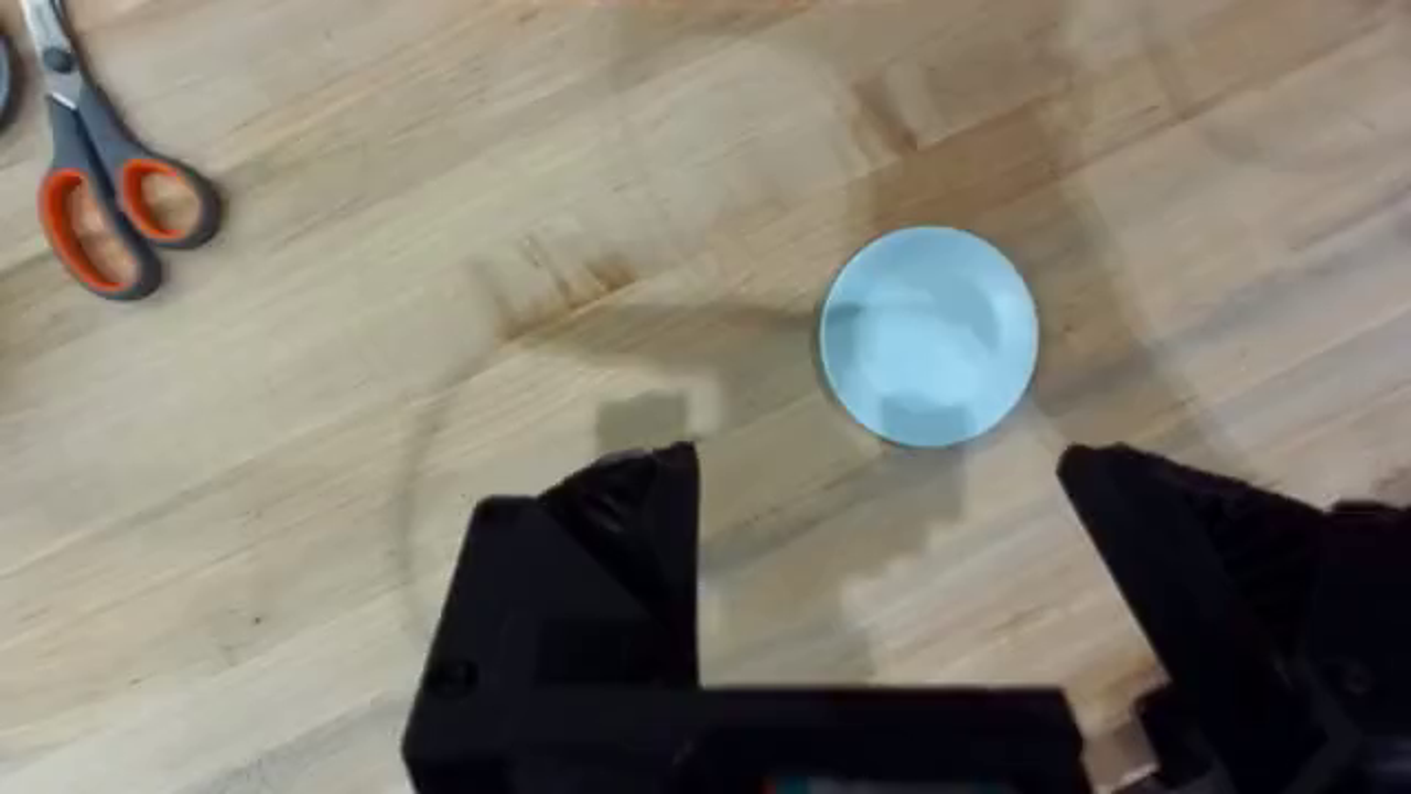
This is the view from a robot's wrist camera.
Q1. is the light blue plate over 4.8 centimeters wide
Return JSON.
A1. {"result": true}

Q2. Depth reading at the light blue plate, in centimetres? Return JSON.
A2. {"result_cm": 42.2}

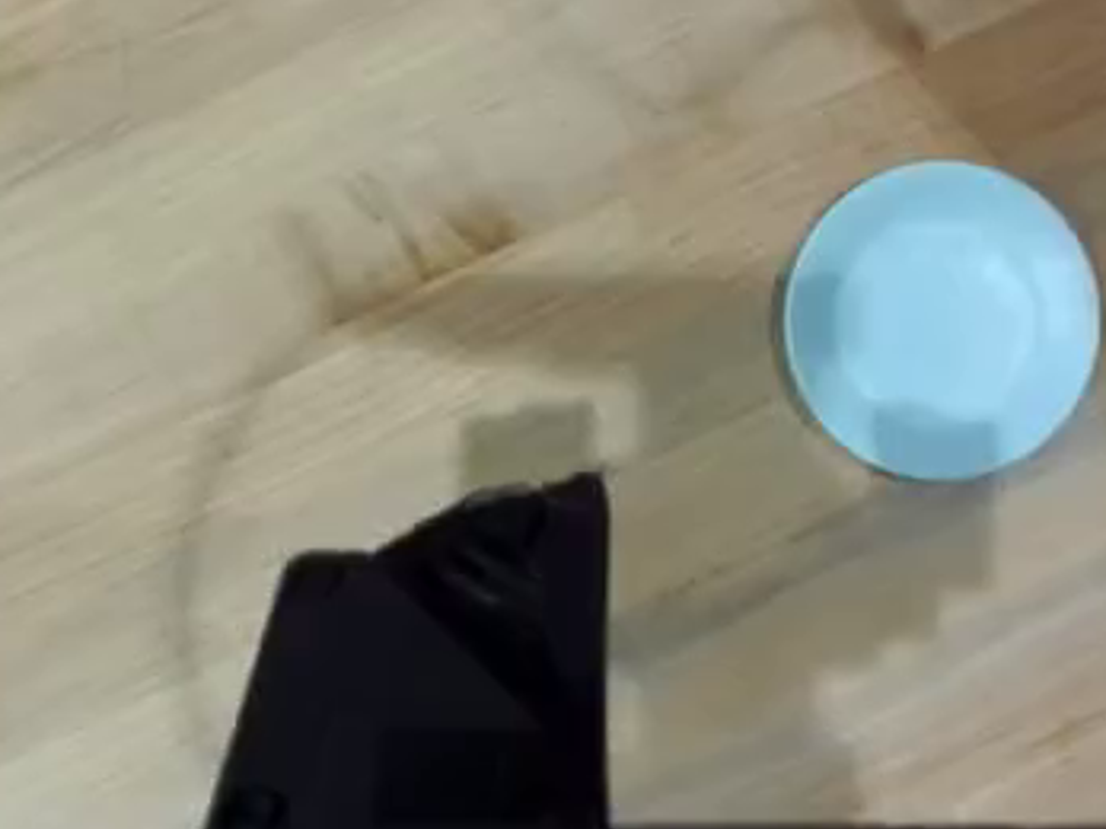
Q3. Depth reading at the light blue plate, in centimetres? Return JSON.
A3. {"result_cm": 42.2}

